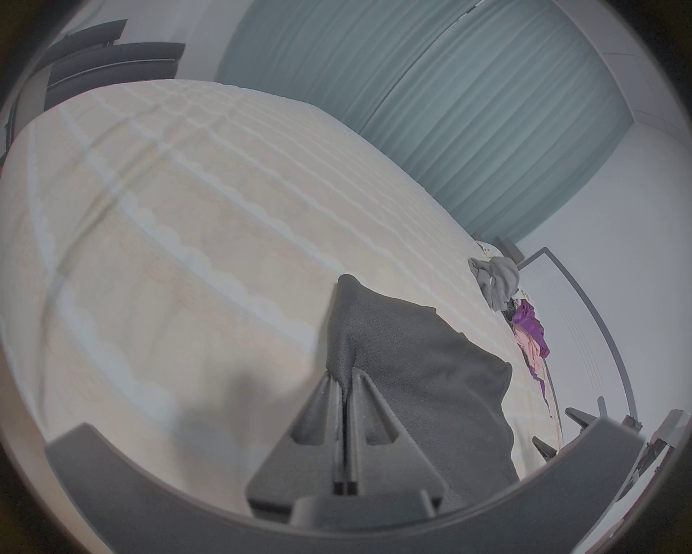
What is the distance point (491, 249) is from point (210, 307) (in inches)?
60.89

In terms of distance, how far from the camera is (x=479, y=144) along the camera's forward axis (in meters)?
1.029

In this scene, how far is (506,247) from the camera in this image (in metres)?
1.354

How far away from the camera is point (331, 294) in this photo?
0.152 m

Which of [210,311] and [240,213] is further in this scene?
[240,213]

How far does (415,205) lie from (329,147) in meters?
0.314

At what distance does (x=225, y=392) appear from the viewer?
7.4 cm

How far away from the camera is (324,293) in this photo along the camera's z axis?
0.149m

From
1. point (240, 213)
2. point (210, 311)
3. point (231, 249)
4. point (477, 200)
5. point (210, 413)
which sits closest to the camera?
point (210, 413)

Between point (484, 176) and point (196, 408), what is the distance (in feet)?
6.005

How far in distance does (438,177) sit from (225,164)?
62.06 inches

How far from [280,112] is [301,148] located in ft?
0.878

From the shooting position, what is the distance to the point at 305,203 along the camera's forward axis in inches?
8.10

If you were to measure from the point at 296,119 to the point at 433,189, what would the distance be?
1.288m

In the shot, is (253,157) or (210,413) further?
(253,157)

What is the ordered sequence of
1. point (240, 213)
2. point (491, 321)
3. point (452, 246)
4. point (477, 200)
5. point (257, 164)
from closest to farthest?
1. point (240, 213)
2. point (257, 164)
3. point (491, 321)
4. point (452, 246)
5. point (477, 200)

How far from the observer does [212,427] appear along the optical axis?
0.060m

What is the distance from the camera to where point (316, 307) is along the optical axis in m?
0.137

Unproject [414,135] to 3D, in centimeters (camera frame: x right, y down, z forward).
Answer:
(52.1, -106.2, 114.4)

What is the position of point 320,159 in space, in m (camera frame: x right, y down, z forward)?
(-0.047, -0.225, 0.320)

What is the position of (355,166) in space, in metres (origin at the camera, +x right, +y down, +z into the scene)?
(0.027, -0.273, 0.423)

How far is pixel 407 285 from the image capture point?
0.760 ft

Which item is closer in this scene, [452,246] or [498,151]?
[452,246]
